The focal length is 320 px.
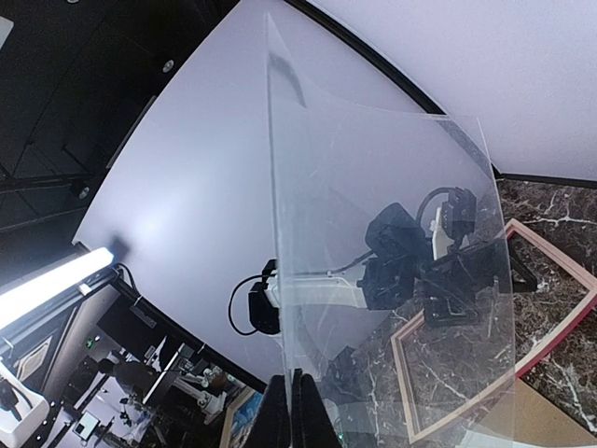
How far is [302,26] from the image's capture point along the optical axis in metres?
0.801

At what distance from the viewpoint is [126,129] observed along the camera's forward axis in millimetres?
2968

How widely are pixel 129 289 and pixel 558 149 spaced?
4.007 feet

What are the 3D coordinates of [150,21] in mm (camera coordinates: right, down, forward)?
(-1304, -1908, 2381)

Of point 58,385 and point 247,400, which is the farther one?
point 58,385

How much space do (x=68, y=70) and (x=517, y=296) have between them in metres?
2.943

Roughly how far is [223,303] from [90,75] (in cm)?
246.5

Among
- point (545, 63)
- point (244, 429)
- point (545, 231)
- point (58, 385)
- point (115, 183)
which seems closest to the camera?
point (545, 63)

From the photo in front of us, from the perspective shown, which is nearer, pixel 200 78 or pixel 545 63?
pixel 545 63

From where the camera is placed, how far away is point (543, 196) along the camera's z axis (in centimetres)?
58.6

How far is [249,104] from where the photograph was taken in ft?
2.757

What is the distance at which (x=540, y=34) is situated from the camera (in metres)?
0.327

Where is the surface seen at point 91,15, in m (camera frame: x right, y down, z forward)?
(-1.531, -1.619, 1.774)

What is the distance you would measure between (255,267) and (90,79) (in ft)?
8.092

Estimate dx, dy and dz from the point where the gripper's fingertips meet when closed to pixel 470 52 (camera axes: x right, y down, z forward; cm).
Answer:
(36.0, -39.5, 41.0)

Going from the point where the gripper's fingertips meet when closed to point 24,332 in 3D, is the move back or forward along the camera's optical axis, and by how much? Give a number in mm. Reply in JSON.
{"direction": "forward", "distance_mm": 383}

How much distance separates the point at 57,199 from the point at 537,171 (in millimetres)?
3497

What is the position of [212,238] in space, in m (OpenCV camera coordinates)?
(-0.224, 0.039, 0.905)

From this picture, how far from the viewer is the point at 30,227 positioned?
2.321m

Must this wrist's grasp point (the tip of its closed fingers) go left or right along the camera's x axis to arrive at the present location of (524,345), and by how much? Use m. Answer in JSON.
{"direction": "right", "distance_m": 0.404}

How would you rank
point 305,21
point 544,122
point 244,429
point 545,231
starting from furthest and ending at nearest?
point 244,429, point 305,21, point 545,231, point 544,122

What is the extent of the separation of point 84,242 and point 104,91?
7.361 feet

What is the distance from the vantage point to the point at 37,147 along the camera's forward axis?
201.5 cm

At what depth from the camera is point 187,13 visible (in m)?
2.681

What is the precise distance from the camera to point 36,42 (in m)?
1.459

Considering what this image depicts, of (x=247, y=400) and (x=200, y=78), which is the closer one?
(x=200, y=78)

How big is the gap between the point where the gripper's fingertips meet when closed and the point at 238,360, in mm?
977
